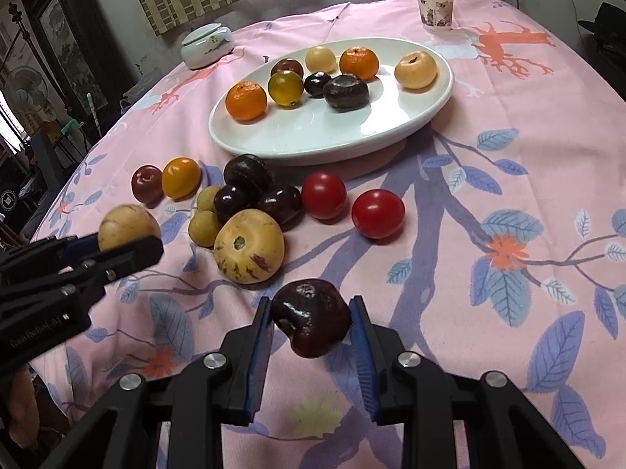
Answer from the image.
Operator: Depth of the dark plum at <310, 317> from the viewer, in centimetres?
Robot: 10.5 centimetres.
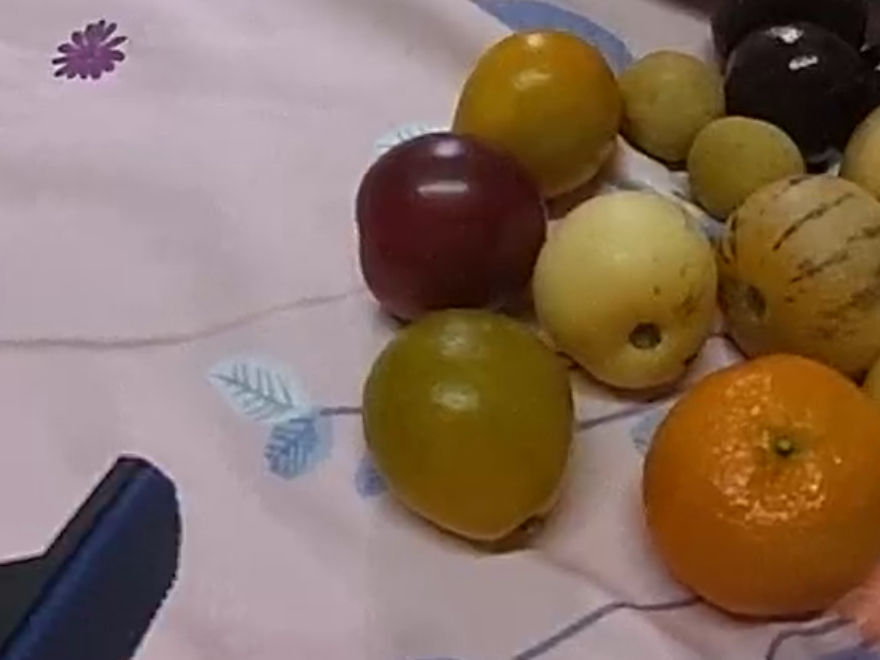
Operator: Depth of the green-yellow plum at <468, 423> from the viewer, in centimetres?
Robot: 16.2 centimetres.
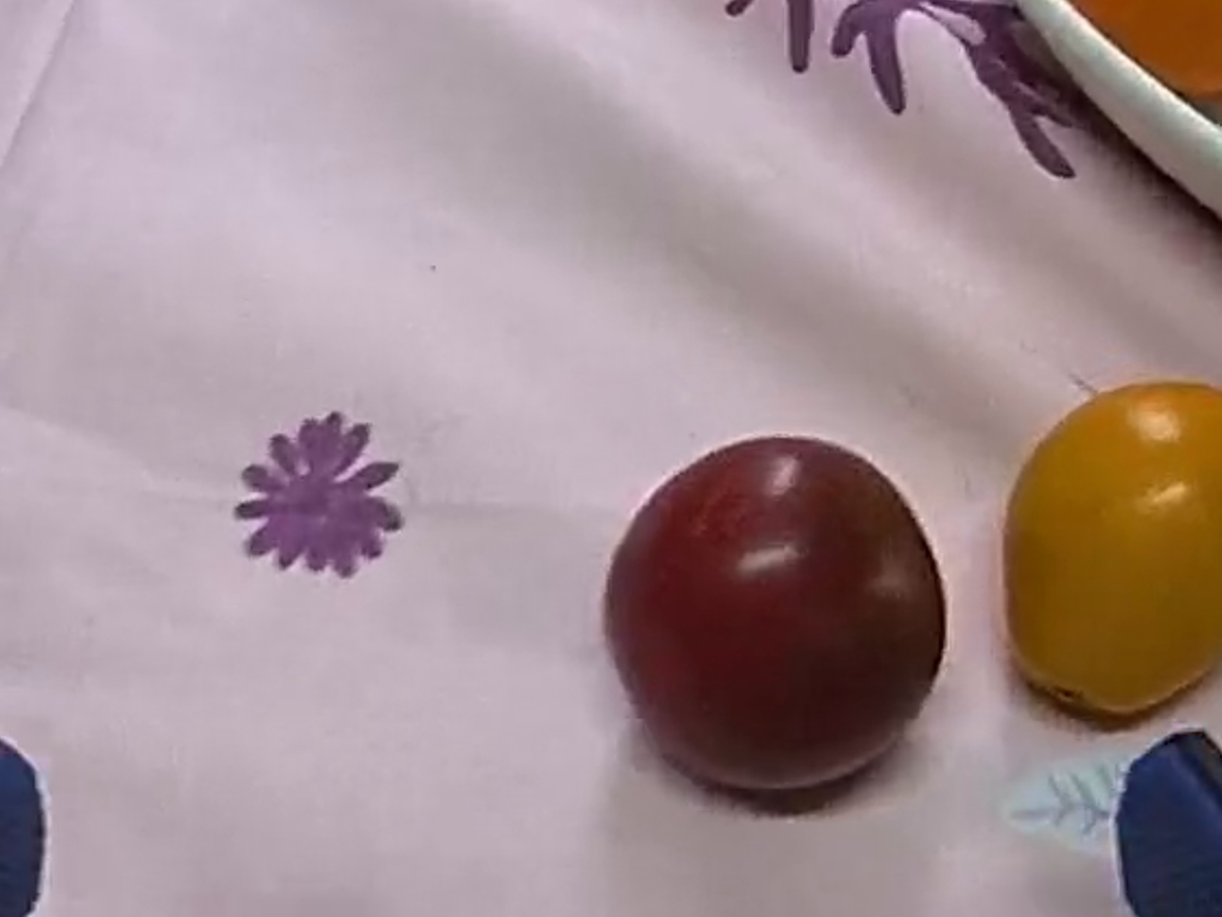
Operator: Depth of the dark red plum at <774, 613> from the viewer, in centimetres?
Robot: 14.1 centimetres.
